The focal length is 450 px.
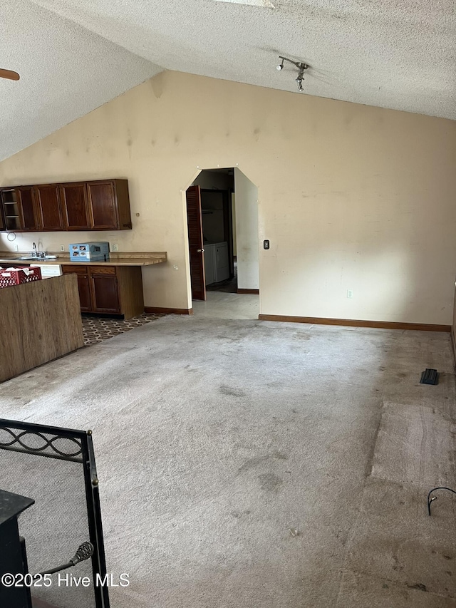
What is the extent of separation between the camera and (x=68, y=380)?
4348 millimetres

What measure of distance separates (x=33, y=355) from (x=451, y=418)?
3926mm

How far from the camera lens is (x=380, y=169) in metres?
5.43

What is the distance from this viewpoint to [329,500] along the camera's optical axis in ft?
7.94

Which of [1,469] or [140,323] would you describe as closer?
[1,469]

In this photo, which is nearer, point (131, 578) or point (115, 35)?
point (131, 578)

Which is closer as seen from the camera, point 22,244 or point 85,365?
point 85,365

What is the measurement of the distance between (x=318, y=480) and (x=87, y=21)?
4647mm

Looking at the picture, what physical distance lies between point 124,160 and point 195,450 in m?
5.10

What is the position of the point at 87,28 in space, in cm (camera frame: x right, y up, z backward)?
(-146, 286, -471)

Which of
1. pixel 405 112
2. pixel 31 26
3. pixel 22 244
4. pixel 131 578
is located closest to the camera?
pixel 131 578

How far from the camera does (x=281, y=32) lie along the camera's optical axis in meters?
3.29

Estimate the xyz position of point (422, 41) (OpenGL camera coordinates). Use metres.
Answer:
(1.14, 1.54, -2.67)

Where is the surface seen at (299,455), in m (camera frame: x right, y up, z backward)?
(0.45, -0.96, -2.87)

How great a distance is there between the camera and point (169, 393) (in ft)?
12.8

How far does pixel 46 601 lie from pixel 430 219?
5.21 metres

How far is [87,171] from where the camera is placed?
7.03 metres

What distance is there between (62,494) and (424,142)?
5209mm

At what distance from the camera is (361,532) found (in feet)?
7.15

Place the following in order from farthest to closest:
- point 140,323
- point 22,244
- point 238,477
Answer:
point 22,244, point 140,323, point 238,477

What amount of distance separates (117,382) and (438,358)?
10.4 ft

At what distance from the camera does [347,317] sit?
5.93 m

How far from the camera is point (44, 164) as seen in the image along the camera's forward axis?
7289 mm
